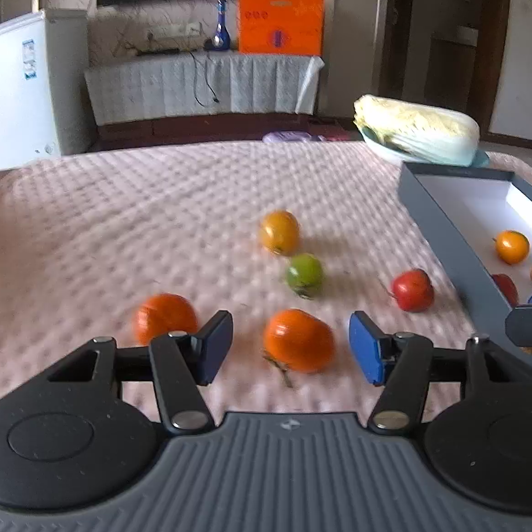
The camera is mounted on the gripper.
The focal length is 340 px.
Could you tell me the width of the orange stemmed persimmon-like fruit?
Answer:
0.040 metres
